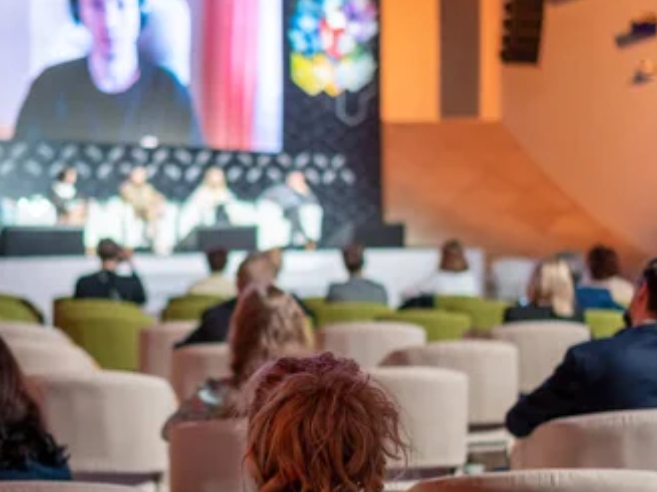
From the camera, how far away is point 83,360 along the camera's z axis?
4884mm

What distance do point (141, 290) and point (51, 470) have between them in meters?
6.09

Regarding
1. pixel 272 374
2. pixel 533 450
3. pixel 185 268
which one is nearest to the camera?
pixel 272 374

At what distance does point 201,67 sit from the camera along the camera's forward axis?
15.3 m

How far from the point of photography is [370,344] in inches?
227

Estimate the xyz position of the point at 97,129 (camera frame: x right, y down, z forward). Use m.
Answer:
(-2.29, -1.15, 14.36)

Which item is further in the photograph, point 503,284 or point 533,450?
point 503,284

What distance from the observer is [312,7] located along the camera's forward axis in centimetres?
1642

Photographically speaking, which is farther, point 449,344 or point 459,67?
point 459,67

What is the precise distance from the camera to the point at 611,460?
3.13 m

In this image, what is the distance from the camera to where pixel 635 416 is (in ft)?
10.1

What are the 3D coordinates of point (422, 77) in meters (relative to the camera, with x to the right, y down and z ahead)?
(1.20, -2.15, 18.71)

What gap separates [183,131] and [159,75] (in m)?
0.64

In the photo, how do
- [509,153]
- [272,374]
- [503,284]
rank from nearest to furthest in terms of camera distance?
1. [272,374]
2. [503,284]
3. [509,153]

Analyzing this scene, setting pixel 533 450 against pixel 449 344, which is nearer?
pixel 533 450

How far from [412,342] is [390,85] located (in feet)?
43.0

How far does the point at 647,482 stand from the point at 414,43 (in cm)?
1654

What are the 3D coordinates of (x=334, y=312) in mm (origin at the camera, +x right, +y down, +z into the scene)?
(29, 321, 7068)

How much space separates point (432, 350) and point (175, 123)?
34.3 ft

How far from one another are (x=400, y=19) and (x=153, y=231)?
6322 mm

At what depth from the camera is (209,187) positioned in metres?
14.4

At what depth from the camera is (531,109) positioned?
1799cm

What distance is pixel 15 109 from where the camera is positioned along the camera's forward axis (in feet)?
45.0
